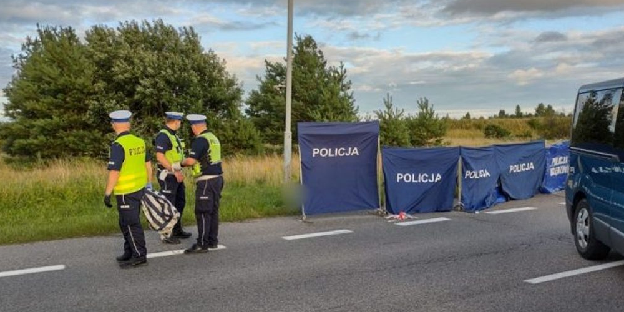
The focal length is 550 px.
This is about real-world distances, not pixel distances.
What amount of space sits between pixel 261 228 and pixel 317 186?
1.42 meters

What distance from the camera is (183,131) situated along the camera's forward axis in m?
25.2

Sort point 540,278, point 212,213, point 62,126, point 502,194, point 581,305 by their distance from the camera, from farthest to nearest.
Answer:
point 62,126
point 502,194
point 212,213
point 540,278
point 581,305

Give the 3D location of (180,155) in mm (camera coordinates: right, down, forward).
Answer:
(-1983, -5, 8329)

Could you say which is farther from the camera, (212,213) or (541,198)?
(541,198)

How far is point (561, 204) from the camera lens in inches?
457

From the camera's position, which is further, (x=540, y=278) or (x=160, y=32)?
(x=160, y=32)

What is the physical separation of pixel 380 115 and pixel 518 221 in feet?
56.4

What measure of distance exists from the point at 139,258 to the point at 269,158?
556 inches

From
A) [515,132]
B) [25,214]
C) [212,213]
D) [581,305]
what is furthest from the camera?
[515,132]

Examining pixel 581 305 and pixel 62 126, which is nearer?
pixel 581 305

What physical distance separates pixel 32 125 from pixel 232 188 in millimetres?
16252

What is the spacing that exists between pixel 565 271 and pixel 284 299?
3.33m

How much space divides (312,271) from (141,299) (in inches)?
75.8

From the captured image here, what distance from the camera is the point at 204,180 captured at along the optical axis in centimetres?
739

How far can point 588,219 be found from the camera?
6.82 metres

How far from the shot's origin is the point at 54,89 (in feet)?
82.5

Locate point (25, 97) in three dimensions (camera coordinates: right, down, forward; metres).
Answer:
(-13.22, -2.70, 25.60)

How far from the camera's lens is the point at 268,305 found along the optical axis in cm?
515

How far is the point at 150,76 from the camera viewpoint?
25.4m

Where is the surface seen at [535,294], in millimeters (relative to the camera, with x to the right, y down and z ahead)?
(2212, 1373, 5397)

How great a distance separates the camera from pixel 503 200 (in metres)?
12.2

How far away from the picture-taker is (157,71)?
25358mm
